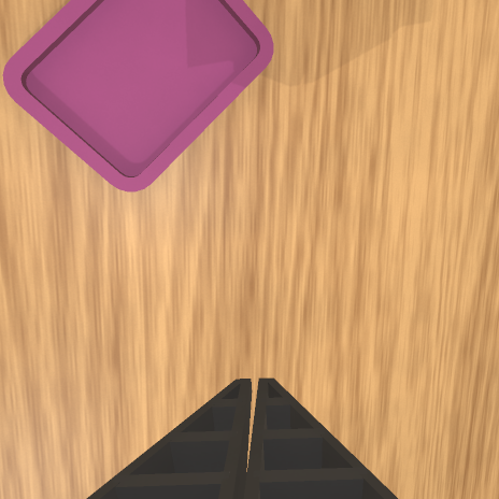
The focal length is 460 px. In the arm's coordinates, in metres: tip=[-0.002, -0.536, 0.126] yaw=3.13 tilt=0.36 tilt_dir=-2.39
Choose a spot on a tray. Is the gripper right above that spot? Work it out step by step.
Tray: pixel (138, 72)
Spot straight below the gripper: (212, 274)
Error right in the image ≈ -0.026 m
Error up in the image ≈ 0.094 m
Image right, in the arm's axes = (cos(yaw), sin(yaw)) = (cos(3.13), sin(3.13)) = (-1.000, 0.012)
Image up, in the arm's axes = (-sin(yaw), cos(yaw)) = (-0.012, -1.000)
Move = error right × image right + error up × image up = -0.026 × (-1.000, 0.012) + 0.094 × (-0.012, -1.000) = (0.025, -0.094) m
Target = tip + move = (-0.002, -0.536) + (0.025, -0.094) = (0.023, -0.630) m
Distance to move = √(0.025² + (-0.094)²) = 0.097 m
Lined up (within 0.02 m)? 0.097 ≥ 0.02, so no
